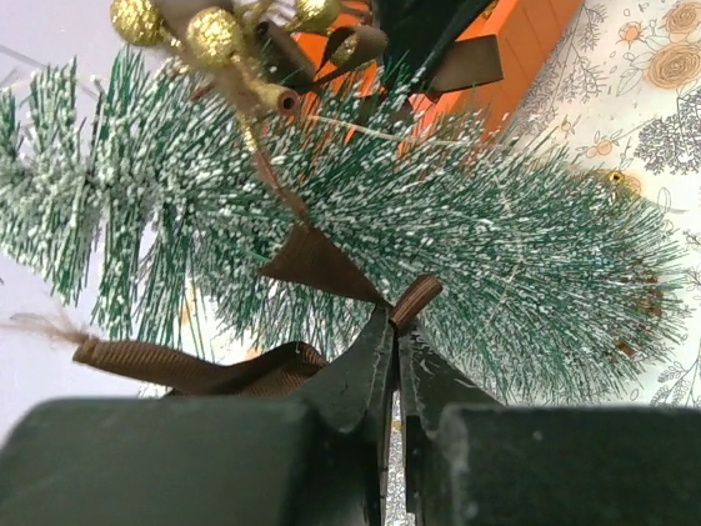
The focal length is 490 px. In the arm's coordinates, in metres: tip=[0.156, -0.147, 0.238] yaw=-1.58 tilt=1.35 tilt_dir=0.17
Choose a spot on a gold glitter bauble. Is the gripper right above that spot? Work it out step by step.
Gold glitter bauble: pixel (138, 20)
Spot straight below the gripper: (617, 400)
Error right in the image ≈ -0.020 m
Error up in the image ≈ 0.065 m
Image right, in the arm's axes = (cos(yaw), sin(yaw)) = (cos(-1.58), sin(-1.58)) = (-0.009, -1.000)
Image up, in the arm's axes = (-sin(yaw), cos(yaw)) = (1.000, -0.009)
Move = error right × image right + error up × image up = -0.020 × (-0.009, -1.000) + 0.065 × (1.000, -0.009) = (0.065, 0.019) m
New position = tip + move = (0.156, -0.147) + (0.065, 0.019) = (0.221, -0.128) m
Distance to move = √(0.065² + 0.019²) = 0.068 m
Lined up (within 0.02 m)? 0.068 ≥ 0.02, so no
